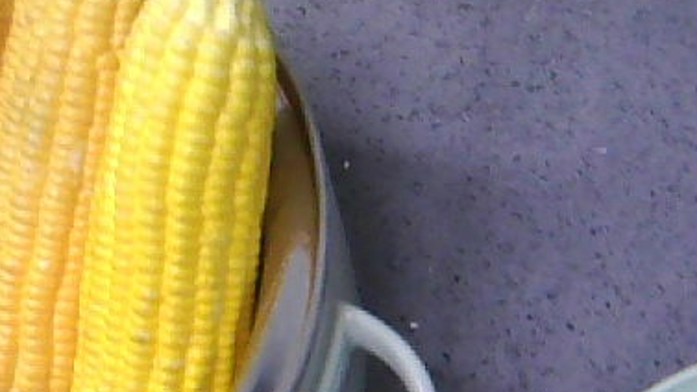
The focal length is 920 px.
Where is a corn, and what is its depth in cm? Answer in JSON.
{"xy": [169, 274], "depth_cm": 22.9}
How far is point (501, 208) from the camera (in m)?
0.380
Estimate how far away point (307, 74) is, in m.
0.414
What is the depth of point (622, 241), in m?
0.369
